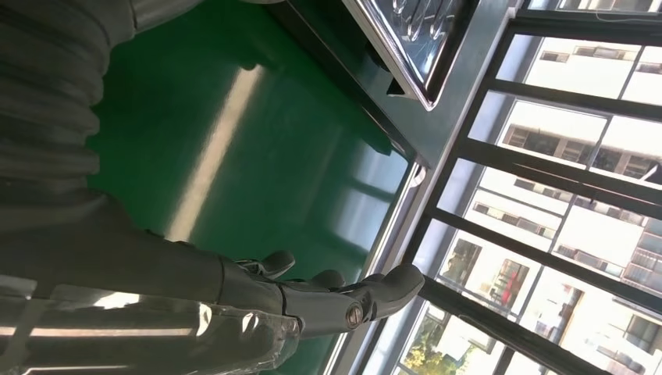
**From the point at (493, 117), how far is the point at (169, 47) in meters? No need to be exact.**
2.4 m

**What distance is the point at (169, 47) from the camera at in meters? No need to be exact.**
0.3 m

**So how far away from us is the point at (485, 135) in this picture in meters? No need to be exact.**
2.3 m

**depth from camera for the point at (493, 117)
[meters] No need to be exact.**
2.3 m

